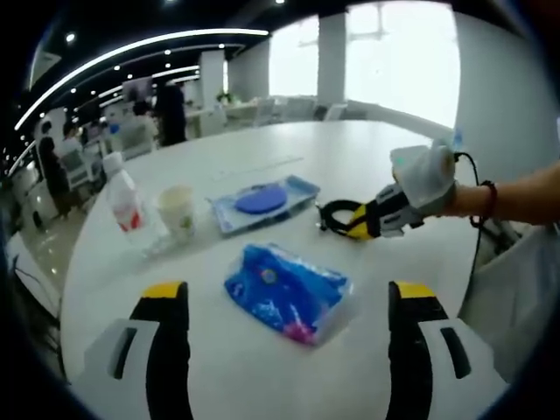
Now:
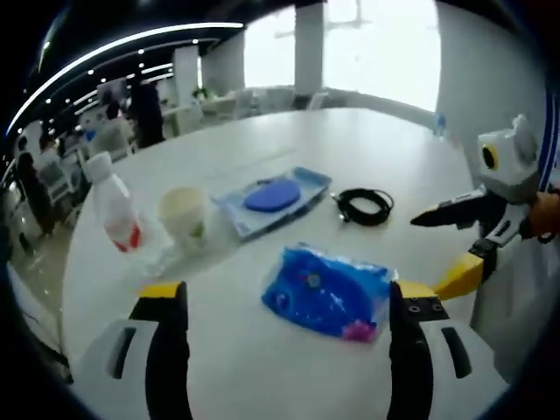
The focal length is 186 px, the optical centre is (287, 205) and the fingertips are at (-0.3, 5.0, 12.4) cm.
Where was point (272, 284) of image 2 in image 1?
[235, 274]
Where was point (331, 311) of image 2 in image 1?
[281, 308]
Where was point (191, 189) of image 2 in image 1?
[186, 187]
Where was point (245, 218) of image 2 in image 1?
[232, 217]
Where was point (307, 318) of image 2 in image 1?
[259, 311]
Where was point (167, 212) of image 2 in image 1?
[164, 204]
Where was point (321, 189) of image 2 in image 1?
[307, 197]
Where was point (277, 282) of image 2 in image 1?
[239, 273]
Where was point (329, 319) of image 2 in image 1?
[278, 316]
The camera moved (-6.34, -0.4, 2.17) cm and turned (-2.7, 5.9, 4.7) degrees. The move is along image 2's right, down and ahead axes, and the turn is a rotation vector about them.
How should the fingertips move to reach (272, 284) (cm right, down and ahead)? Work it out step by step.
Same point in image 1: (235, 274)
Lens distortion: small
Corrected for the turn = (235, 274) rotated by (2.7, -5.9, -4.7) degrees = (220, 271)
Disparity in x = 220 - 272 = -52 px
Pixels from centre = 220 - 287 = -67 px
Depth = (focal length * move right - pixels from centre * move ahead) / disparity = (186 * (-6.34) - (-67) * 2.17) / (-52) = (-1179.24 - (-145.39)) / (-52) = -1033.85 / (-52) = 19.9 cm
Right of the camera: about -1.7 cm
Down from the camera: about 9.1 cm
Offset = (right, down, depth) - fingertips = (-1.7, 9.1, 19.9) - (-0.3, 5.0, 12.4) = (-1.4, 4.1, 7.5) cm
Between the fingers? no
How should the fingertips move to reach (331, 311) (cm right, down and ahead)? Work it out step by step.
Same point in image 1: (281, 308)
Lens distortion: too large to triangulate
Estimated depth: about 16.3 cm
Right of the camera: about 4.4 cm
Down from the camera: about 10.7 cm
Offset = (right, down, depth) - fingertips = (4.4, 10.7, 16.3) - (-0.3, 5.0, 12.4) = (4.7, 5.7, 3.9) cm
Between the fingers? no
